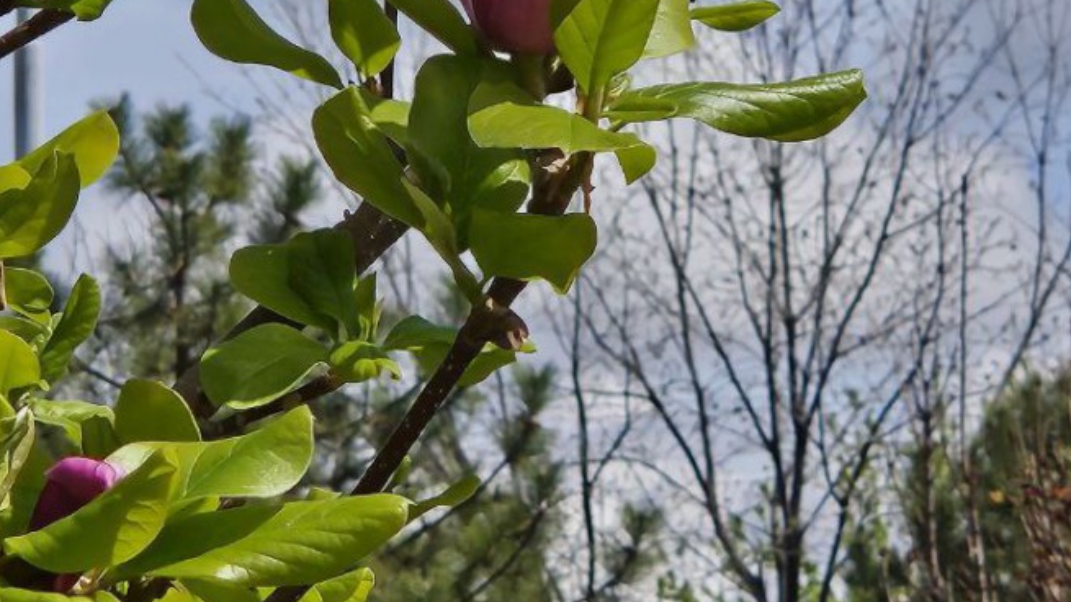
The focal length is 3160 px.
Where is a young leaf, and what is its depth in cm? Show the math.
Location: (752, 105)
Endpoints: (612, 108), (862, 102)
Size in pixels = √((862 - 612)² + (108 - 102)²) = 250 px
Real size ≈ 6.7 cm
Distance = focal length · real size / size in pixels = 3160 · 6.7 / 250 = 84.7 cm
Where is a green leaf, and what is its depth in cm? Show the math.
Location: (275, 542)
Endpoints: (128, 570), (406, 517)
Size in pixels = √((406 - 128)² + (570 - 517)²) = 283 px
Real size ≈ 7.4 cm
Distance = focal length · real size / size in pixels = 3160 · 7.4 / 283 = 82.6 cm
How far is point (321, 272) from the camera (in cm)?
92.6
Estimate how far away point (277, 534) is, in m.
0.824
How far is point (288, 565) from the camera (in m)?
0.817
